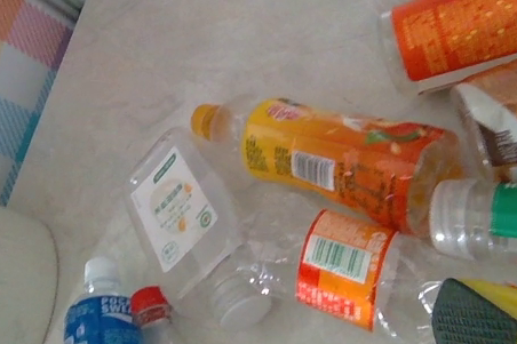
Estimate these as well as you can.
In a depth visualization where nearer surfaces are drawn brighter, which would appear darker, the yellow-orange bottle near (381, 168) or the white label near (175, 209)?
Answer:
the white label
In a left-to-right mirrored copy of this picture, which half holds the orange-red label near (500, 14): left or right?
Answer:
left
Which direction, right or left, would the white label near (175, 209) need to go to end up on the other side of the orange-red label near (500, 14) as seen by the camera?
Answer:
right
If the goal is to get the white label near (175, 209) farther from the photo's vertical midline, should I tap its left or right side?
Answer:
right
